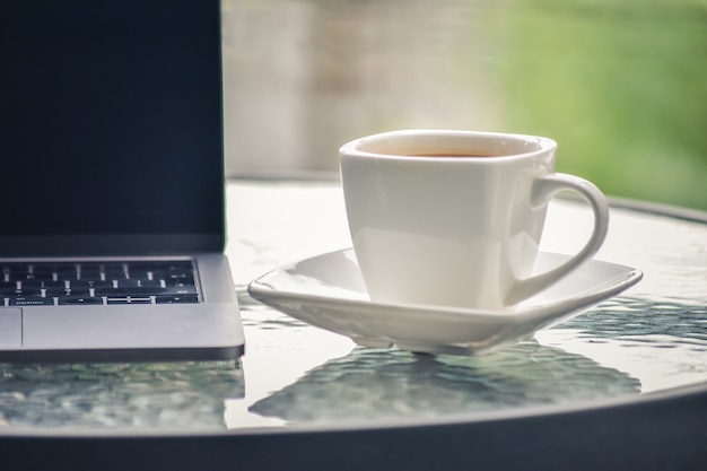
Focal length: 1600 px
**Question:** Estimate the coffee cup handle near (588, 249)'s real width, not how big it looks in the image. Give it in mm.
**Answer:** 31 millimetres

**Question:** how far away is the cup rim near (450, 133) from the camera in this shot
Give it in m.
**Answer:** 0.669 metres

